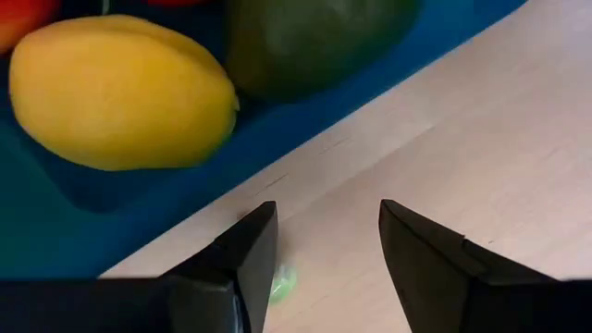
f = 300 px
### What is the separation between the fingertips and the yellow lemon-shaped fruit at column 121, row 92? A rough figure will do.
3 in

